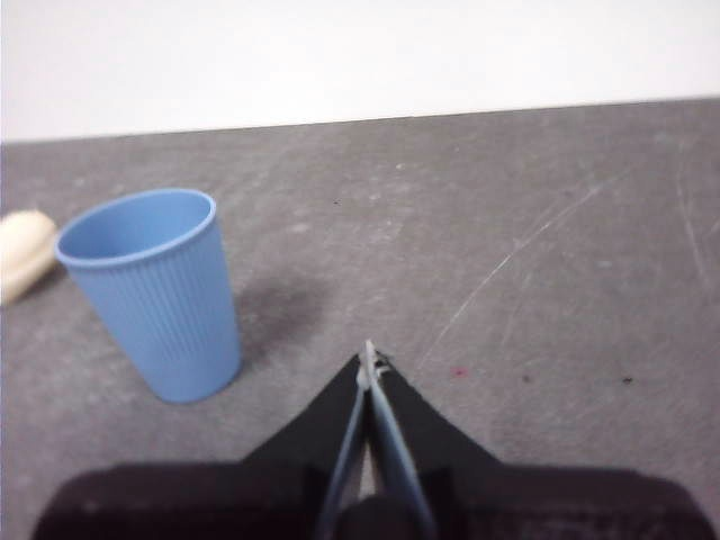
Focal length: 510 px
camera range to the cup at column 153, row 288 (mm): 246
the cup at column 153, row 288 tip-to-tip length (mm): 123
